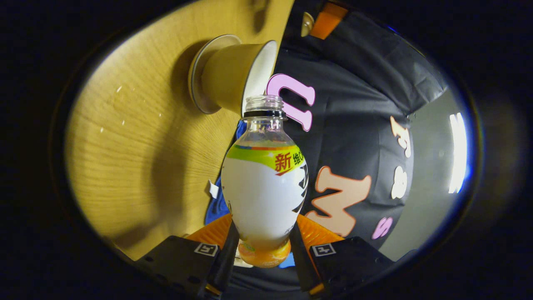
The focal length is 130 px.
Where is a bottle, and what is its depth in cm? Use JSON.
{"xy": [263, 175], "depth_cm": 7.2}
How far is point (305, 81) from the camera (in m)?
0.624
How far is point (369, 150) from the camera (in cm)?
55.6
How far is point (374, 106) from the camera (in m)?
0.621
